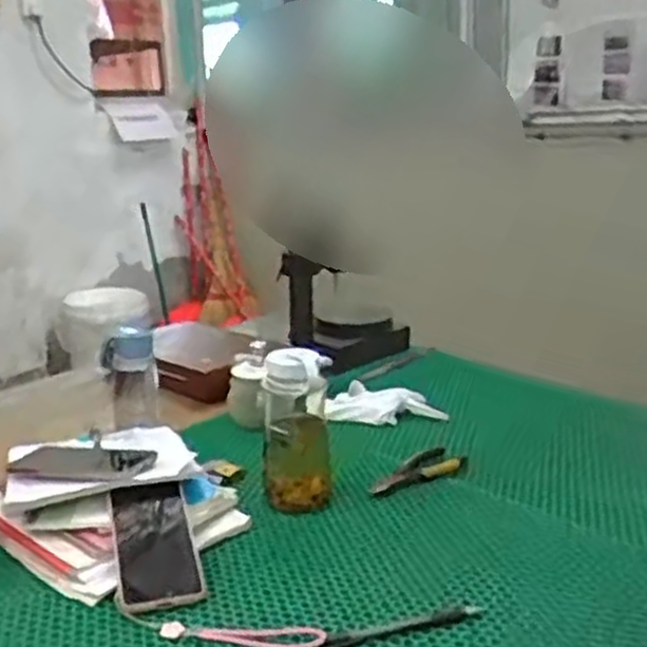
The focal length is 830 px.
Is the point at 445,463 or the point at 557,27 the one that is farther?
the point at 557,27

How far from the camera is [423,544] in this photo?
86.3 centimetres

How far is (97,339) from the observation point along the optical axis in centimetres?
279.7

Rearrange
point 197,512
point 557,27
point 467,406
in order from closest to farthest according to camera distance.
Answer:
point 197,512 < point 467,406 < point 557,27

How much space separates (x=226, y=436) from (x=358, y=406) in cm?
19.7

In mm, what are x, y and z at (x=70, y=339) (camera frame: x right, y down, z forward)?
(-862, 54, 2775)

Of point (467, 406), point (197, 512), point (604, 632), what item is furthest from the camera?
point (467, 406)

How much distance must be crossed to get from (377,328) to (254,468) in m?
0.429

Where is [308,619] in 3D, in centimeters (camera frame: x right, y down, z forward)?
(-1.4, 26.5, 74.9)

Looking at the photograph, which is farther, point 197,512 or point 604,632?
point 197,512

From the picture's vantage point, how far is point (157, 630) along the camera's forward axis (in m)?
0.730

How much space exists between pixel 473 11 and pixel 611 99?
1.532ft

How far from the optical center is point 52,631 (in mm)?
740

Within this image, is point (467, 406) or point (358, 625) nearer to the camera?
point (358, 625)

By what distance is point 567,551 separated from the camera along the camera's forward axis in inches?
33.70

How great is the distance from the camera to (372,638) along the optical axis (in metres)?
0.720

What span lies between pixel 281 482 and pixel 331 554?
129 mm

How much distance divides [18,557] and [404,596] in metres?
0.395

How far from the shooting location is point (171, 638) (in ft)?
2.364

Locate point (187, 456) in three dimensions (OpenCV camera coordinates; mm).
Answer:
(-159, 155, 959)

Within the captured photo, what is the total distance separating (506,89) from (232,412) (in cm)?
146.2

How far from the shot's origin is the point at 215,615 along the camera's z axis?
2.451ft

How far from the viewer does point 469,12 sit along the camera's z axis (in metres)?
2.201
